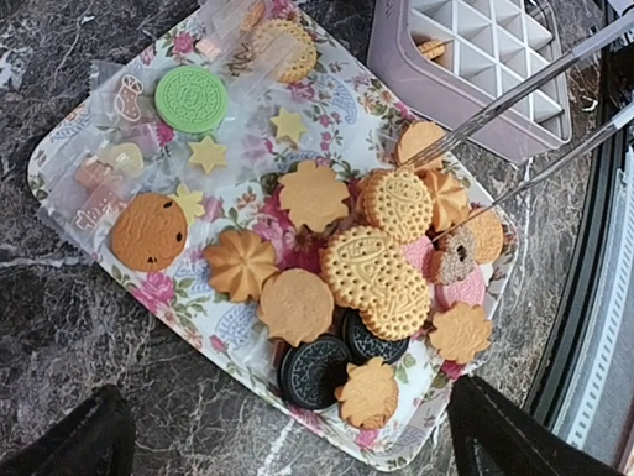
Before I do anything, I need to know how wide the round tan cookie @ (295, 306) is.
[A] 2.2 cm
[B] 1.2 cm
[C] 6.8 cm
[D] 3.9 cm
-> D
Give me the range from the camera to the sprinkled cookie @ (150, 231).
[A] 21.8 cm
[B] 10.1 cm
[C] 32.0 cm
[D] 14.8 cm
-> A
